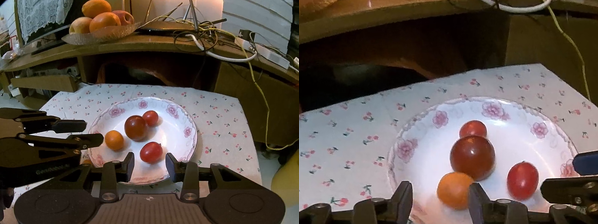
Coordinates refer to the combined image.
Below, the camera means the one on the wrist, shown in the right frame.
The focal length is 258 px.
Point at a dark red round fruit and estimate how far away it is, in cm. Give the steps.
Pixel: (472, 157)
Opposite edges: (452, 146), (494, 166)
Size in pixels = sqrt((494 - 452)^2 + (166 - 146)^2) = 47 px
Actual size ≈ 4.3 cm
Depth = focal length * actual size / size in pixels = 258 * 4.3 / 47 = 23.6 cm
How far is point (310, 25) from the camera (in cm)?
25.1
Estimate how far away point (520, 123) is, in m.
0.28
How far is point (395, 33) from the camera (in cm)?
41.7
